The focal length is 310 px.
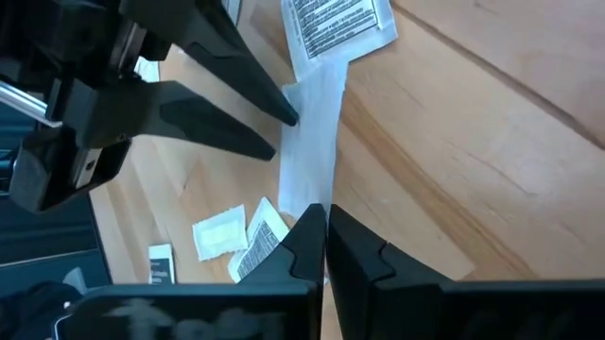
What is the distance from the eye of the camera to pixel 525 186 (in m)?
0.084

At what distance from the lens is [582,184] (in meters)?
0.076

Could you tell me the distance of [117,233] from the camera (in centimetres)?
32.0

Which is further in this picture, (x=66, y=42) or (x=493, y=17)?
(x=66, y=42)

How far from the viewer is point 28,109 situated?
1.505 ft

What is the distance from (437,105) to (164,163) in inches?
8.13

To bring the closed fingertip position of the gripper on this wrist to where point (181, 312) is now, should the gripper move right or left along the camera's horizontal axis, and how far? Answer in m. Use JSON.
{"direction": "left", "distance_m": 0.025}

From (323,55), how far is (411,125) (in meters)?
0.050

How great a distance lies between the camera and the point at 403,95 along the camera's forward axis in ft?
0.353

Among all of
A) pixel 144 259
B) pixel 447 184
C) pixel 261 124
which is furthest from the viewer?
pixel 144 259

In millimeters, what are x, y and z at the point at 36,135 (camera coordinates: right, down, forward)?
(-119, -15, 137)

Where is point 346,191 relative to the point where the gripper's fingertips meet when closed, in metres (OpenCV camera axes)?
(0.008, -0.009, 0.015)

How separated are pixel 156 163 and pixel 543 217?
0.822ft

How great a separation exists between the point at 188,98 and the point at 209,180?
0.064m

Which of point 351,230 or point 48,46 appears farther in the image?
point 48,46

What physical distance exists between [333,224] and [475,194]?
4.4 centimetres

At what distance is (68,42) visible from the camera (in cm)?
11.5

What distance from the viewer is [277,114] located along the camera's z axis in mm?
133

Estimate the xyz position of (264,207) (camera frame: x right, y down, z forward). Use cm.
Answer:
(-1.9, 2.0, 15.9)

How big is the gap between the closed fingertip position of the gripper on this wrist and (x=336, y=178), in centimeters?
2.4

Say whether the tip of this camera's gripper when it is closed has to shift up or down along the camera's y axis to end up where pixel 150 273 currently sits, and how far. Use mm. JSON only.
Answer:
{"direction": "down", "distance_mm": 70}

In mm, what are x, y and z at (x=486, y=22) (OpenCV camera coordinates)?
(54, -43, 90)

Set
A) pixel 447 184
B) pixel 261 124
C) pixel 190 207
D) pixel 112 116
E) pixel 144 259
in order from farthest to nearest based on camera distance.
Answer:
pixel 144 259 > pixel 190 207 > pixel 261 124 > pixel 112 116 > pixel 447 184

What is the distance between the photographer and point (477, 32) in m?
0.091

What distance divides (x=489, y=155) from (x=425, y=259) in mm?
39

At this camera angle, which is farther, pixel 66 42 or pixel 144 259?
pixel 144 259

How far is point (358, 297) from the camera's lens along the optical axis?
69 mm
